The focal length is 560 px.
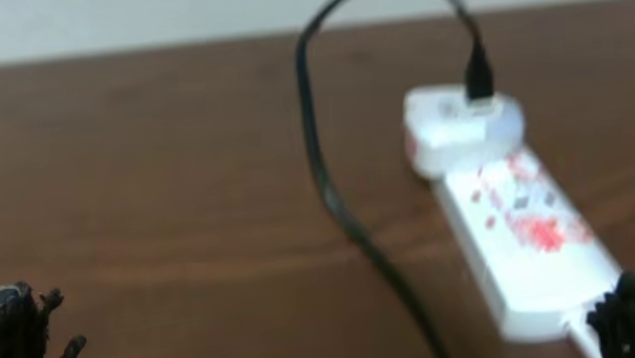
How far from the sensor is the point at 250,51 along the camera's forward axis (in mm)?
568

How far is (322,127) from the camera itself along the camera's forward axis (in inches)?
17.48

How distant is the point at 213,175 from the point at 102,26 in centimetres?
28.4

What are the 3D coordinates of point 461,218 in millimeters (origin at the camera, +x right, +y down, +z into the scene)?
(81, 22, 323)

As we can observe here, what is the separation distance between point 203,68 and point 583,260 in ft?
1.275

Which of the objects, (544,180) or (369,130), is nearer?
(544,180)

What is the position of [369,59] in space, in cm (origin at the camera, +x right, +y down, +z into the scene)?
(5.0, -11.5, 53.2)

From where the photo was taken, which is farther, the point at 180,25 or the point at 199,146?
the point at 180,25

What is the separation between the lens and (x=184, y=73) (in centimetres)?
54.1

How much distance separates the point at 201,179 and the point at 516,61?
0.307 m

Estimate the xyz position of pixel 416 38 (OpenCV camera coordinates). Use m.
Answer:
(0.099, -0.142, 0.558)

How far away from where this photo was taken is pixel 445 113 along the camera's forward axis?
0.341m

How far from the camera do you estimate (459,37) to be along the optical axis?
21.77 inches

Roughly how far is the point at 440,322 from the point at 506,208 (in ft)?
0.251

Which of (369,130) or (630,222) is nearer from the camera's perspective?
(630,222)

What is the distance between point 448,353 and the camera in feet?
0.915

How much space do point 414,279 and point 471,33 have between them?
13.03 inches

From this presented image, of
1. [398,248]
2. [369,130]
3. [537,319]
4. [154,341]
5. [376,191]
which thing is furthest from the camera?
[369,130]

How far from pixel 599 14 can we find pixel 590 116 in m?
0.214

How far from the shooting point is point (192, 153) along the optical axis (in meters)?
0.432

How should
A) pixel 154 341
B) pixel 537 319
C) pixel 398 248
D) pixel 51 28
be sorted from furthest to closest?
pixel 51 28, pixel 398 248, pixel 154 341, pixel 537 319

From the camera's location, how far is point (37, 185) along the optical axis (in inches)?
16.31

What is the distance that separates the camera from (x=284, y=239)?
0.350 m
